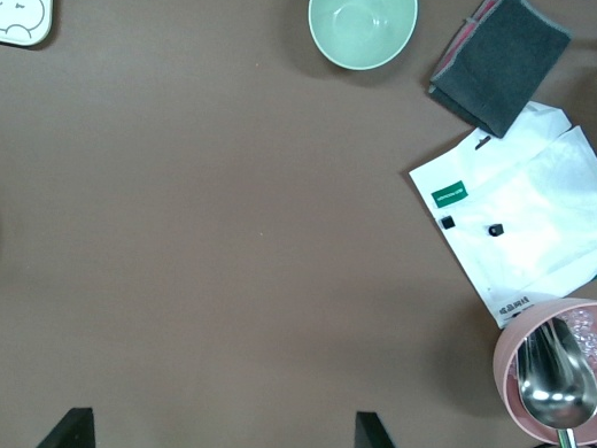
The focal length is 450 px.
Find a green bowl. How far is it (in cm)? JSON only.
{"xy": [361, 22], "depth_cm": 52.9}
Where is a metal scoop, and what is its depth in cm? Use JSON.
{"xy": [557, 381], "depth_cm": 57.9}
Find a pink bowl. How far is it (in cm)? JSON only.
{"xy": [528, 318], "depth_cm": 56.0}
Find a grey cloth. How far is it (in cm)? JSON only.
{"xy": [493, 74], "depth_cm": 53.3}
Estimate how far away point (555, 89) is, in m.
0.552
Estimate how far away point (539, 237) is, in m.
0.592
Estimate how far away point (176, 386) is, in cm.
66.3
